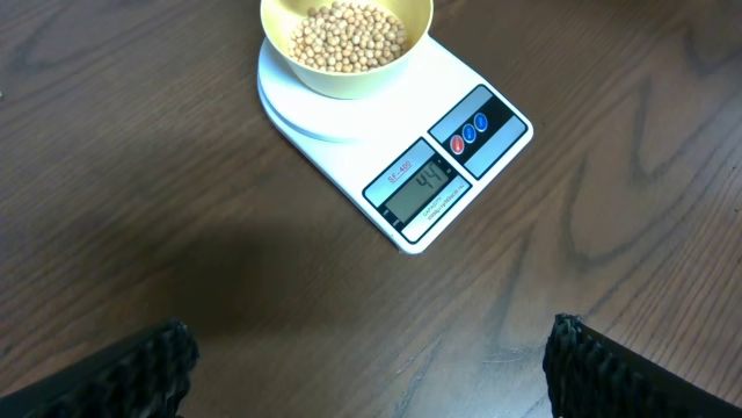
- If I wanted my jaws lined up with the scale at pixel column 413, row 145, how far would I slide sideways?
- Right by 3.0cm.
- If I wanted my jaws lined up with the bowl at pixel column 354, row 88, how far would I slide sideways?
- Left by 1.4cm.
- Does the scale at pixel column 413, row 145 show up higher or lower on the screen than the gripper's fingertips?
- Higher.
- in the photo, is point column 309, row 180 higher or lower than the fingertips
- Higher.
